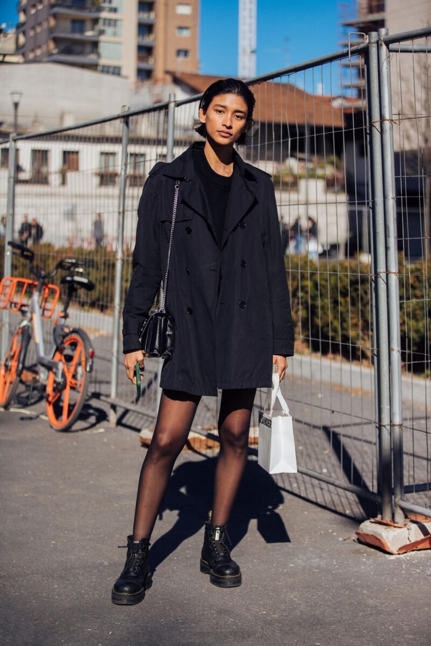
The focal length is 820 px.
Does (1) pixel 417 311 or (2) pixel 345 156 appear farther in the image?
(1) pixel 417 311

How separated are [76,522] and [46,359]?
2.78 m

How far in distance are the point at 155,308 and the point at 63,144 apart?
4793mm

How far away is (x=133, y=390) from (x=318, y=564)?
4178 millimetres

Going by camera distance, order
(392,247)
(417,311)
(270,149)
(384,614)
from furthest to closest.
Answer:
(417,311) > (270,149) > (392,247) > (384,614)

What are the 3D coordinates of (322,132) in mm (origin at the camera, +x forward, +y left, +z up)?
(4758, -619, 1106)

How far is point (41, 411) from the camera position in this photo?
782 cm

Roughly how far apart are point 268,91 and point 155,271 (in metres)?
2.05

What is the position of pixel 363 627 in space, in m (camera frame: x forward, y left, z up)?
(3.21, -0.58, -1.19)

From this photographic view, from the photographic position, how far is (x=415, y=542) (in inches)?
163

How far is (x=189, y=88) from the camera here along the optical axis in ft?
198

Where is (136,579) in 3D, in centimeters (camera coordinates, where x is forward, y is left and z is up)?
(348, 33, -109)

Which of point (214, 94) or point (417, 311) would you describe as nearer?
point (214, 94)

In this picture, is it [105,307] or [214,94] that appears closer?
[214,94]

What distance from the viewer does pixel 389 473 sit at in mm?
4199

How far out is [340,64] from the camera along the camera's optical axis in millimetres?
4512

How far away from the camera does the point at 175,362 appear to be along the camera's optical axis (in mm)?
3494

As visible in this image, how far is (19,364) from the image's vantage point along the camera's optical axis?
24.9ft

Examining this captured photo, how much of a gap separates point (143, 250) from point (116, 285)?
335 centimetres

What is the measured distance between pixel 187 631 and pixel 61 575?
86cm

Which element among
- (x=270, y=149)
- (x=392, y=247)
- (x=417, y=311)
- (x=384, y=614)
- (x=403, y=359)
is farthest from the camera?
(x=417, y=311)

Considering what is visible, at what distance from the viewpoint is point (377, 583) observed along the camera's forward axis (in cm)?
372

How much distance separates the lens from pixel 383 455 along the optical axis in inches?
166
